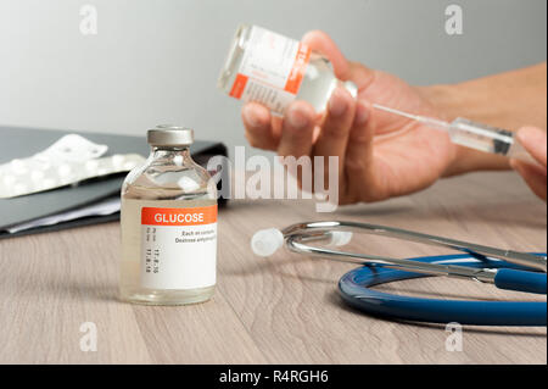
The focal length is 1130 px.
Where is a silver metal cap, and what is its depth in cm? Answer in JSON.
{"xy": [169, 135], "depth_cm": 46.6}
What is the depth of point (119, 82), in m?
0.72
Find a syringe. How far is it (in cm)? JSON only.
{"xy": [473, 134], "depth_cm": 66.1}
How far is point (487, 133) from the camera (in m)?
0.66
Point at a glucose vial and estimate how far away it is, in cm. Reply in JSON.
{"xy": [168, 224], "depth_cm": 46.1}
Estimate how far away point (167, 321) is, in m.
0.45
